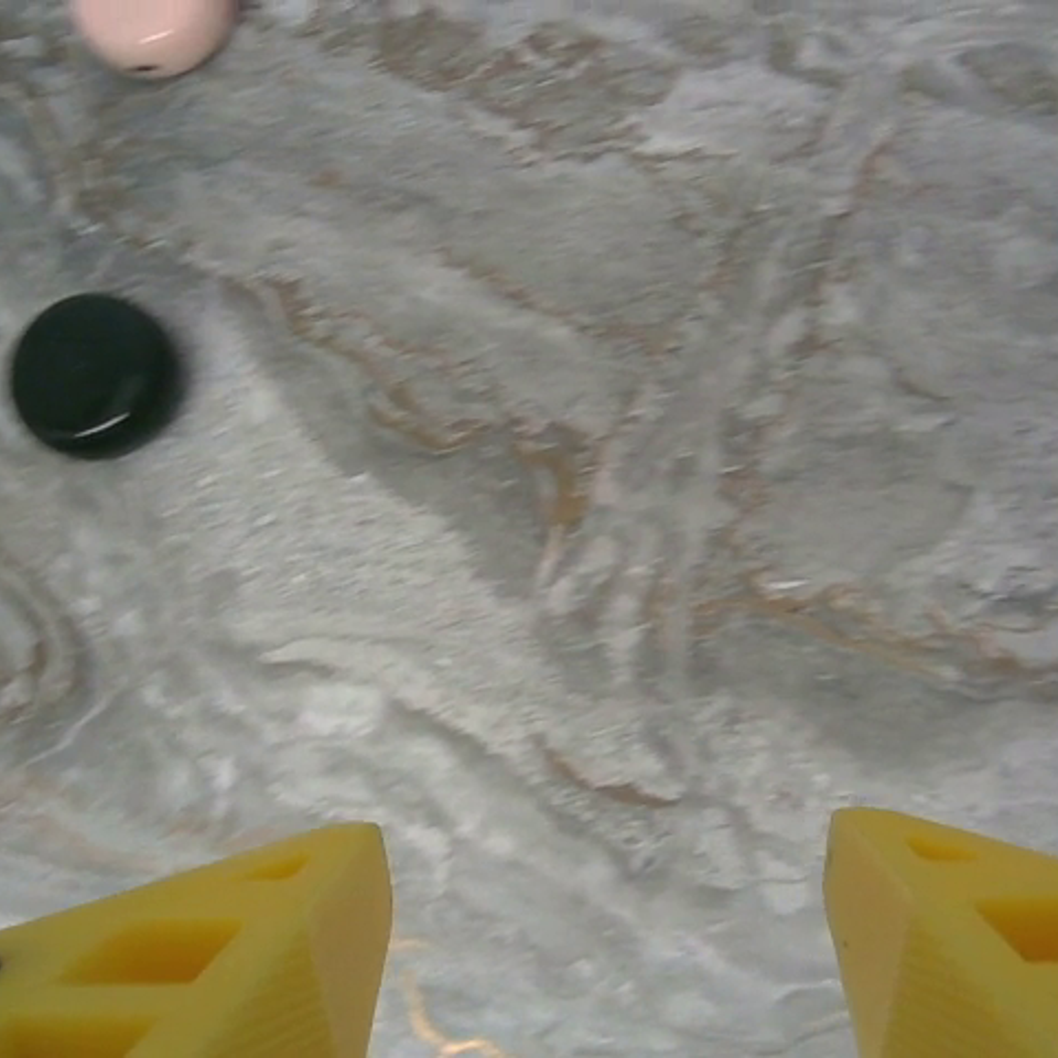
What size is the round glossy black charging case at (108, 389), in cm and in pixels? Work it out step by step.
Actual span ≈ 4.8 cm
Edge pixels: (30, 322), (158, 432)
Span in the image = sqrt((158 - 30)^2 + (432 - 322)^2) = 169 px
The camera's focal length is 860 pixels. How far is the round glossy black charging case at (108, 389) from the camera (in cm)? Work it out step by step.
Distance = focal length * actual span / span in the image = 860 * 4.8 / 169 = 24.4 cm
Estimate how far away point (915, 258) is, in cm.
23.9
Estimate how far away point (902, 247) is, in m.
0.240
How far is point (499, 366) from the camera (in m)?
0.247
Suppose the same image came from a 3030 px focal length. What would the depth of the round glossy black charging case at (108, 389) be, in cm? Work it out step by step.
Distance = focal length * actual span / span in the image = 3030 * 4.8 / 169 = 86.1 cm
